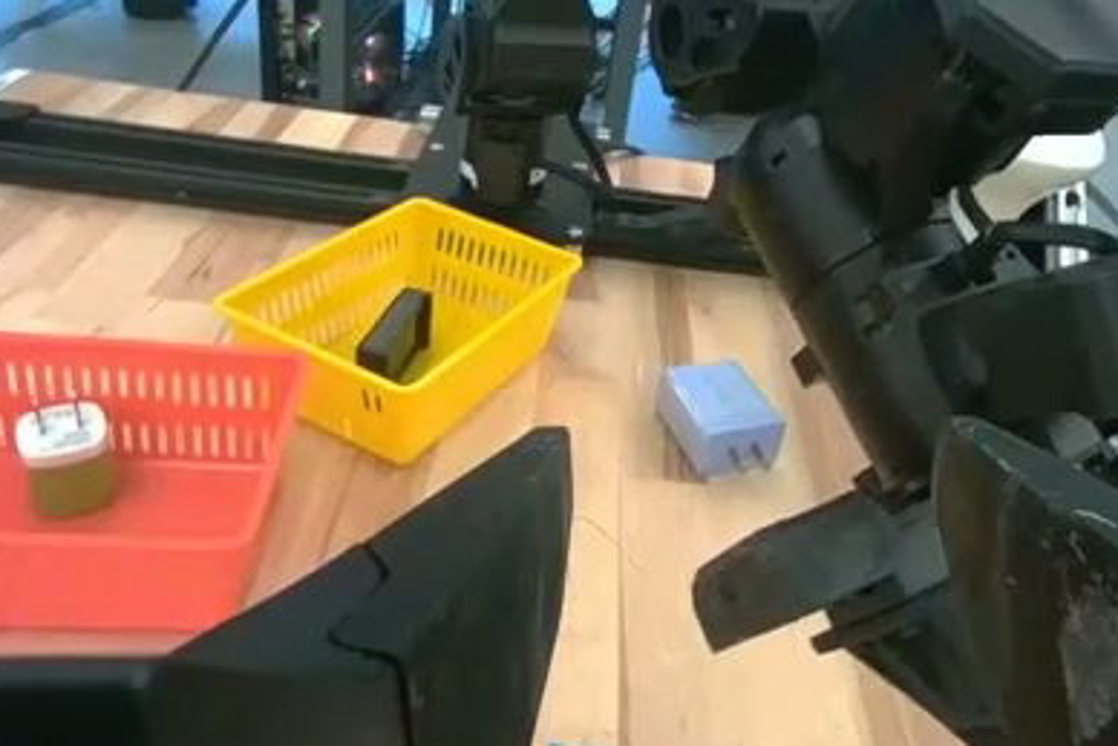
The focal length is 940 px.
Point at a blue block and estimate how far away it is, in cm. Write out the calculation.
Pixel: (718, 416)
Opposite edges: (666, 424), (780, 411)
Size in pixels = √((780 - 666)² + (424 - 411)²) = 115 px
Physical size ≈ 5.8 cm
Depth = focal length × physical size / size in pixels = 940 × 5.8 / 115 = 47.4 cm
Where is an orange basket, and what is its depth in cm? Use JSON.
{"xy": [27, 485], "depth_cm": 38.0}
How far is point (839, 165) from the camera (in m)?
0.27
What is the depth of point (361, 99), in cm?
209.7
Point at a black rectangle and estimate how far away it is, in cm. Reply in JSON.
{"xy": [393, 329], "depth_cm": 46.5}
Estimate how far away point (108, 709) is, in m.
0.03
